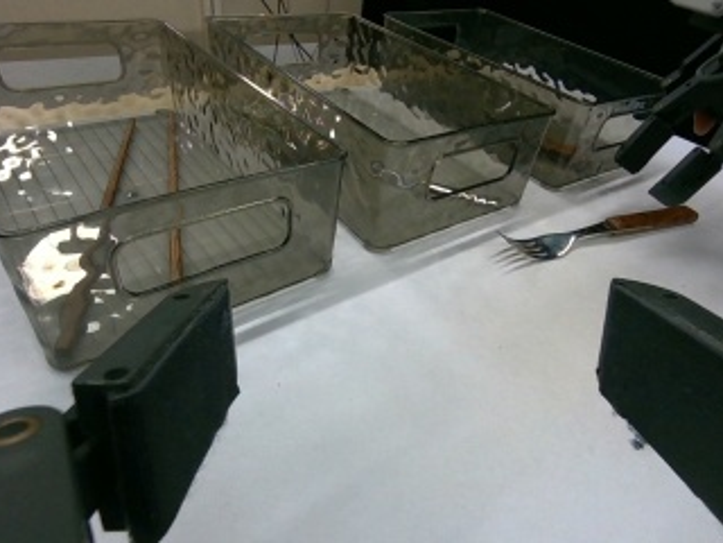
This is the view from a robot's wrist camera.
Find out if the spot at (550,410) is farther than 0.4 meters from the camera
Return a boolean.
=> false
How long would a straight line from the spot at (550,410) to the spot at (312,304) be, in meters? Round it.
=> about 0.13 meters
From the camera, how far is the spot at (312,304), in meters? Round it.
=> about 0.27 meters
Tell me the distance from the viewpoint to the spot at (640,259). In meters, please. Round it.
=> about 0.35 meters
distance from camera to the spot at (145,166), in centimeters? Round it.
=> about 36 centimeters
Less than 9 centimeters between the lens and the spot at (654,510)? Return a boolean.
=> false
